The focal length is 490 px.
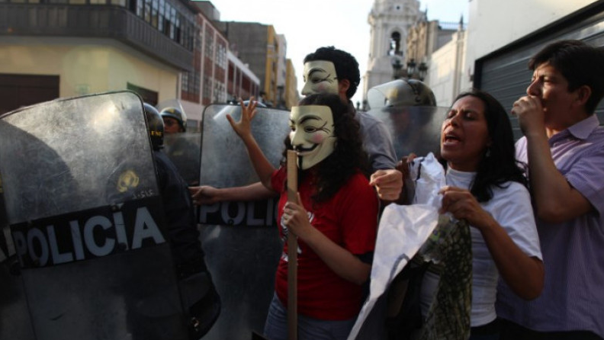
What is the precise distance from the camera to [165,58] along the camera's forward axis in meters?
24.1

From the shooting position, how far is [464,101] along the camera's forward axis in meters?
1.78

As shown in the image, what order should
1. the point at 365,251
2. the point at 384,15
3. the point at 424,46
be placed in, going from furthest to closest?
the point at 384,15, the point at 424,46, the point at 365,251

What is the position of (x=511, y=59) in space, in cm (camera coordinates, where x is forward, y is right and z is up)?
(558, 238, 125)

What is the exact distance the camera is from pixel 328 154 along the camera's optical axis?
2.06m

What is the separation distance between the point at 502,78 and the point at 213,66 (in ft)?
118

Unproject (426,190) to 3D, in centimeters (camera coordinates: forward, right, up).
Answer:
(171, 44, -7)

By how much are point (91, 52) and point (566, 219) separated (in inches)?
802

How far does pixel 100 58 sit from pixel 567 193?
20.1 meters

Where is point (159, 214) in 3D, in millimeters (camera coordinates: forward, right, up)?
(1849, -543, -170)

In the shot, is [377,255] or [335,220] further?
[335,220]

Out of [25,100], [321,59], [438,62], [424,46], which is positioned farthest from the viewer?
[424,46]

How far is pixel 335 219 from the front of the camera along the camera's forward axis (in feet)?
6.26

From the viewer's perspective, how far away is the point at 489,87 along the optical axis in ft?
20.1

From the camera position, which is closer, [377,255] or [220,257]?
[377,255]

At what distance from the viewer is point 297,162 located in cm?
210

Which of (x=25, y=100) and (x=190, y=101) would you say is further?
(x=190, y=101)

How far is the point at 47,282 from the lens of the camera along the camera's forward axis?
6.11 feet

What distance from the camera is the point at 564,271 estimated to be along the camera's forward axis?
1747 mm

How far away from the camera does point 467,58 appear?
23.1 feet

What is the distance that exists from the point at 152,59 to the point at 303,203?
23.7 m

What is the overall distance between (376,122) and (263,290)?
4.00ft

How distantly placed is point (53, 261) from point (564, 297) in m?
1.89
